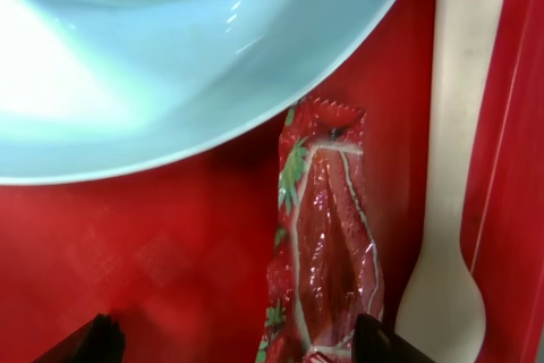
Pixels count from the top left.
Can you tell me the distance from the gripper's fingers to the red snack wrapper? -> 2.9 cm
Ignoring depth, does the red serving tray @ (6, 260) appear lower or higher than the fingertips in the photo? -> higher
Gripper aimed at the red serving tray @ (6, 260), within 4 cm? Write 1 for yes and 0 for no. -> 0
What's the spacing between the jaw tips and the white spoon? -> 6.5 cm
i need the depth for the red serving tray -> 9.0 cm
